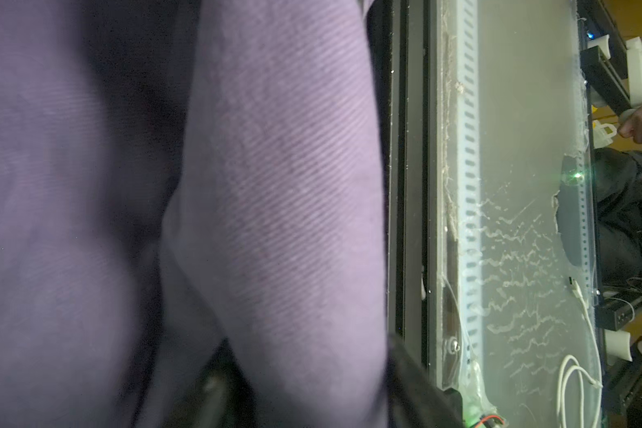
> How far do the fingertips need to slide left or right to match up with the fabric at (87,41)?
That's 3.1 inches to the left.
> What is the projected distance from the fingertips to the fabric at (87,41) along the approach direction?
The fabric at (87,41): 1.7 inches.
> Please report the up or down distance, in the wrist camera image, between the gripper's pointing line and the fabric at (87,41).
Around 3.4 inches up, I think.
